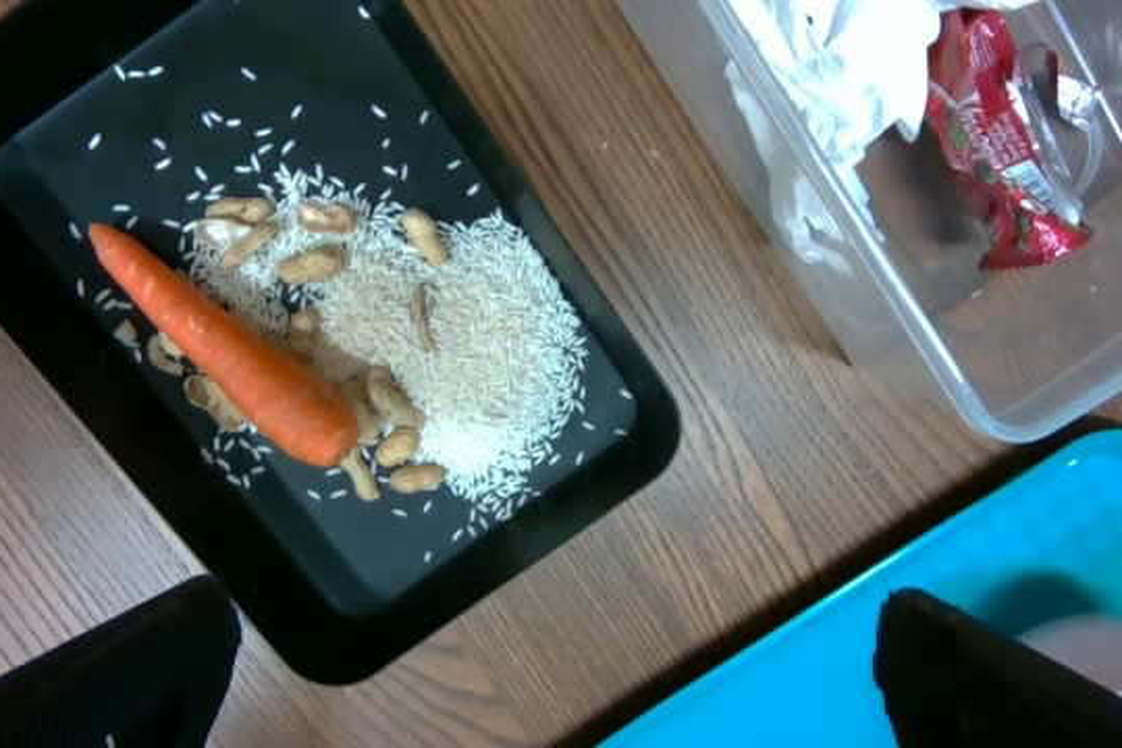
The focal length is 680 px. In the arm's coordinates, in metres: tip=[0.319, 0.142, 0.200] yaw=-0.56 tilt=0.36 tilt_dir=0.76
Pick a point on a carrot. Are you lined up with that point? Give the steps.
Carrot: at (291, 404)
Where the gripper would land: (514, 403)
Error right in the image: about -0.087 m
Error up in the image: about 0.003 m
Image right, in the arm's axes = (cos(yaw), sin(yaw)) = (cos(-0.56), sin(-0.56)) = (0.847, -0.531)
Image up, in the arm's axes = (-sin(yaw), cos(yaw)) = (0.531, 0.847)
Move = error right * image right + error up * image up = -0.087 * (0.847, -0.531) + 0.003 * (0.531, 0.847) = (-0.072, 0.049) m
Target = tip + move = (0.319, 0.142) + (-0.072, 0.049) = (0.247, 0.191) m
Length of the move = sqrt((-0.072)^2 + 0.049^2) = 0.087 m
Lined up (within 0.02 m)? 0.087 >= 0.02, so no
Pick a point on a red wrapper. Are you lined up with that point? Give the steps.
Red wrapper: at (975, 111)
Where the gripper would land: (514, 403)
Error right in the image: about 0.172 m
Error up in the image: about 0.119 m
Image right, in the arm's axes = (cos(yaw), sin(yaw)) = (cos(-0.56), sin(-0.56)) = (0.847, -0.531)
Image up, in the arm's axes = (-sin(yaw), cos(yaw)) = (0.531, 0.847)
Move = error right * image right + error up * image up = 0.172 * (0.847, -0.531) + 0.119 * (0.531, 0.847) = (0.209, 0.009) m
Target = tip + move = (0.319, 0.142) + (0.209, 0.009) = (0.528, 0.151) m
Length of the move = sqrt(0.209^2 + 0.009^2) = 0.209 m
Lined up (within 0.02 m)? 0.209 >= 0.02, so no
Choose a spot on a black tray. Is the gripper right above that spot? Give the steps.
Black tray: at (337, 630)
Where the gripper would land: (514, 403)
Error right in the image: about -0.079 m
Error up in the image: about -0.104 m
Image right, in the arm's axes = (cos(yaw), sin(yaw)) = (cos(-0.56), sin(-0.56)) = (0.847, -0.531)
Image up, in the arm's axes = (-sin(yaw), cos(yaw)) = (0.531, 0.847)
Move = error right * image right + error up * image up = -0.079 * (0.847, -0.531) + (-0.104) * (0.531, 0.847) = (-0.122, -0.046) m
Target = tip + move = (0.319, 0.142) + (-0.122, -0.046) = (0.197, 0.096) m
Length of the move = sqrt((-0.122)^2 + (-0.046)^2) = 0.130 m
Lined up (within 0.02 m)? 0.130 >= 0.02, so no
